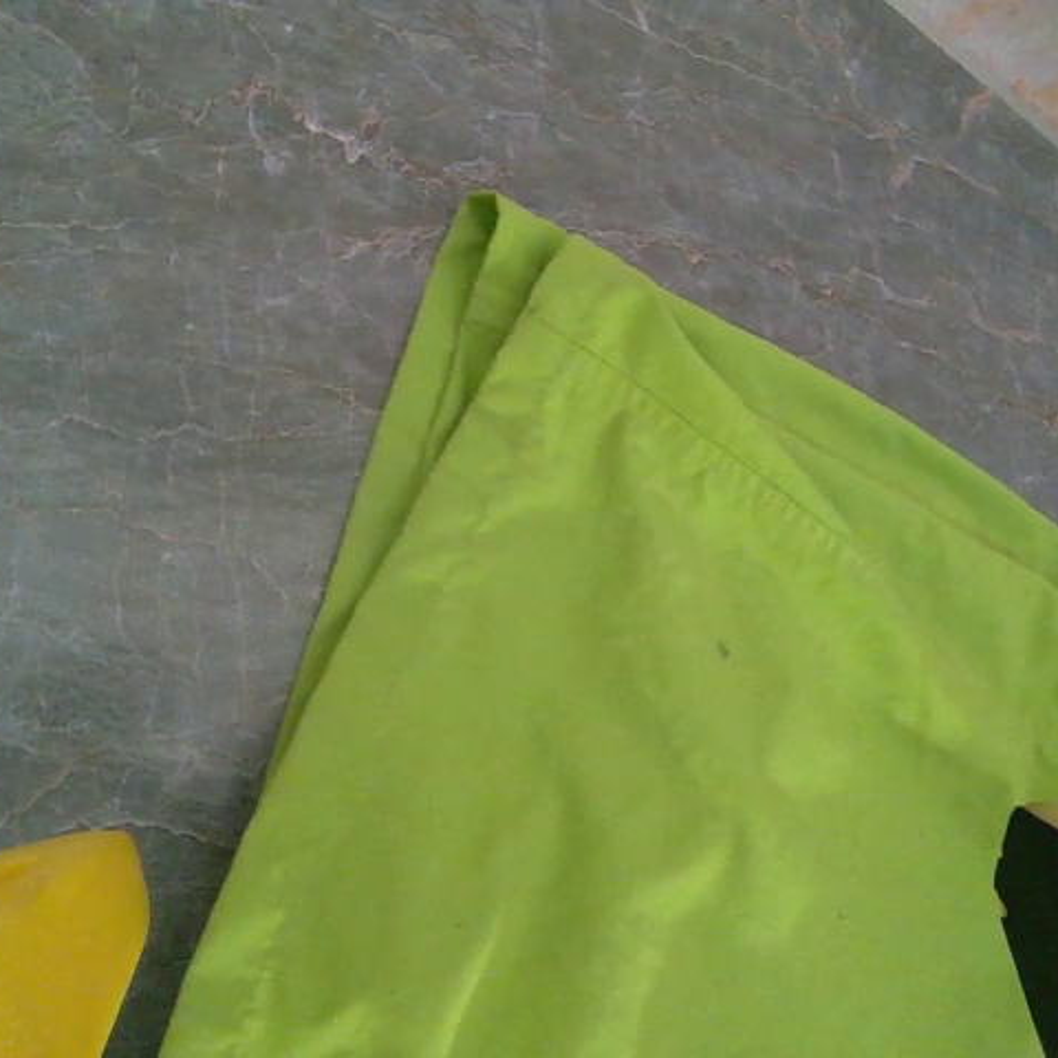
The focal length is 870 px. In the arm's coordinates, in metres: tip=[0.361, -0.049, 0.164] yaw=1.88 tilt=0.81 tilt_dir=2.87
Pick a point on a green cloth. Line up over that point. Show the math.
Green cloth: pixel (695, 673)
Going straight down, the gripper lands at: (292, 775)
Error right in the picture ≈ 0.120 m
Error up in the picture ≈ 0.026 m
Picture right, in the arm's axes = (cos(yaw), sin(yaw)) = (cos(1.88), sin(1.88)) = (-0.304, 0.953)
Picture up, in the arm's axes = (-sin(yaw), cos(yaw)) = (-0.953, -0.304)
Move = error right × picture right + error up × picture up = 0.120 × (-0.304, 0.953) + 0.026 × (-0.953, -0.304) = (-0.061, 0.106) m
Goal = tip + move = (0.361, -0.049) + (-0.061, 0.106) = (0.300, 0.057) m
Distance to move = √((-0.061)² + 0.106²) = 0.122 m
Lined up before moving (within 0.02 m)? 0.122 ≥ 0.02, so no
